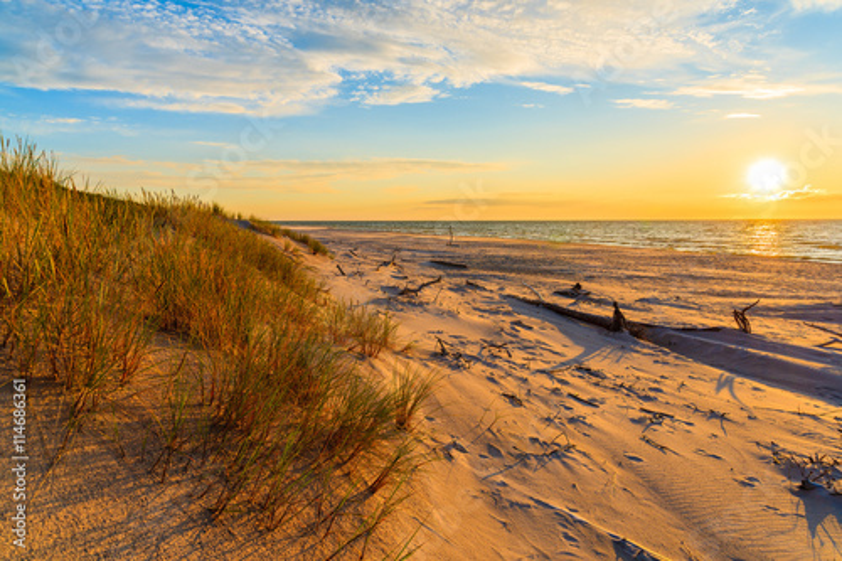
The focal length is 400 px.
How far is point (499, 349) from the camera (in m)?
4.965
